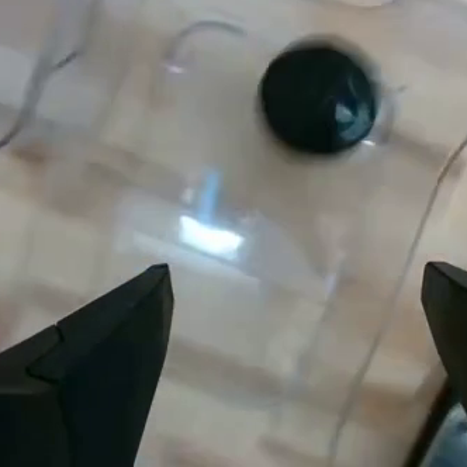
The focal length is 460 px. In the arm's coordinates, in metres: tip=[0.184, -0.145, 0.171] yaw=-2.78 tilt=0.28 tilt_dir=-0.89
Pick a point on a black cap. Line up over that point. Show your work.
Black cap: at (320, 97)
Spot straight below the gripper: (309, 215)
Gap right in the image ≈ 0.003 m
Gap up in the image ≈ 0.054 m
Image right, in the arm's axes = (cos(yaw), sin(yaw)) = (cos(-2.78), sin(-2.78)) = (-0.935, -0.354)
Image up, in the arm's axes = (-sin(yaw), cos(yaw)) = (0.354, -0.935)
Move = gap right · image right + gap up · image up = 0.003 · (-0.935, -0.354) + 0.054 · (0.354, -0.935) = (0.016, -0.052) m
Goal = tip + move = (0.184, -0.145) + (0.016, -0.052) = (0.200, -0.197) m
Distance to move = √(0.016² + (-0.052)²) = 0.054 m
Lined up before the move (within 0.02 m)? 0.054 ≥ 0.02, so no
